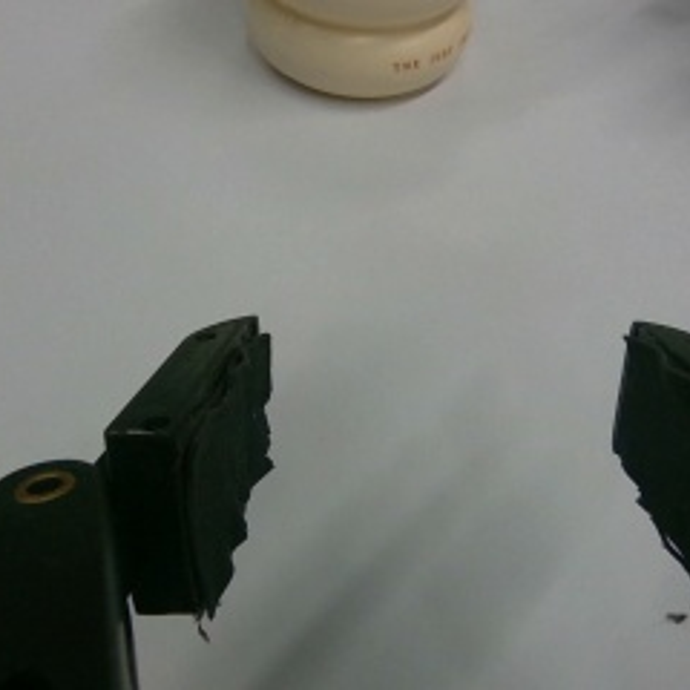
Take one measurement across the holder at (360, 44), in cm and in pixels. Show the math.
True size ≈ 9.1 cm
Opposite edges: (254, 50), (461, 50)
Size in the image = 461 - 254 = 207 px
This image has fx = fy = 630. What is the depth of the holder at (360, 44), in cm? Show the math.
Distance from the camera = focal length × true size / size in the image = 630 × 9.1 / 207 = 27.7 cm
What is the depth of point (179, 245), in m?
0.226
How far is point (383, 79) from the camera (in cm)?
26.4
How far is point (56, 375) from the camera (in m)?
0.194
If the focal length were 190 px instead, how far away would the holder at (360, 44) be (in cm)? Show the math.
Distance from the camera = focal length × true size / size in the image = 190 × 9.1 / 207 = 8.4 cm
